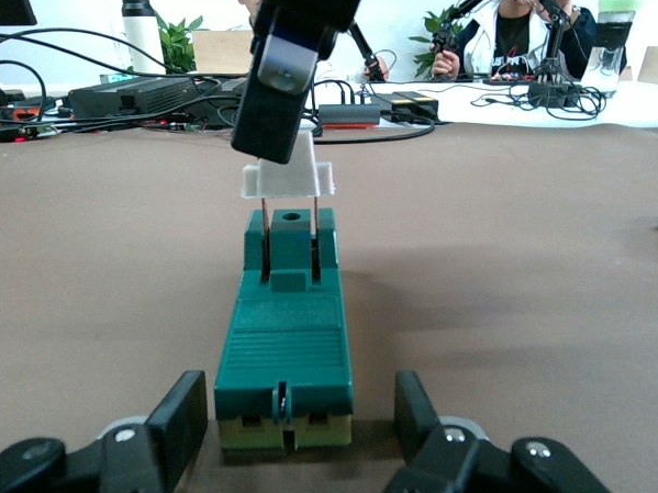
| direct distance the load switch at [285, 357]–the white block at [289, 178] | 3.5 in |
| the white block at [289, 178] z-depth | 7.8 in |
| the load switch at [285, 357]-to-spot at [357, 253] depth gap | 5.1 in |
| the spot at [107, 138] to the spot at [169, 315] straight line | 18.7 in |
